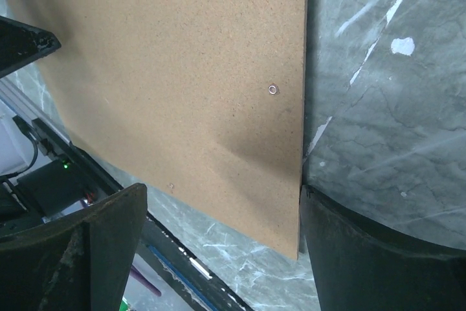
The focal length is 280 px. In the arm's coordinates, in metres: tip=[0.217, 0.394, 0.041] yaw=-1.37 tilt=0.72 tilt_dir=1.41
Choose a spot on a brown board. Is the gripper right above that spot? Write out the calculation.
Brown board: pixel (162, 71)
Going straight down, the gripper lands at: (250, 167)
Offset right in the picture: about -0.068 m
Offset up in the picture: about 0.042 m
Picture right, in the arm's axes = (cos(yaw), sin(yaw)) = (cos(-1.37), sin(-1.37)) = (0.199, -0.980)
Picture up, in the arm's axes = (-sin(yaw), cos(yaw)) = (0.980, 0.199)
Move = offset right * picture right + offset up * picture up = -0.068 * (0.199, -0.980) + 0.042 * (0.980, 0.199) = (0.028, 0.075) m
New position = tip + move = (0.217, 0.394) + (0.028, 0.075) = (0.245, 0.469) m
Length of the move = sqrt(0.028^2 + 0.075^2) = 0.080 m
Lined up (within 0.02 m)? 0.080 >= 0.02, so no
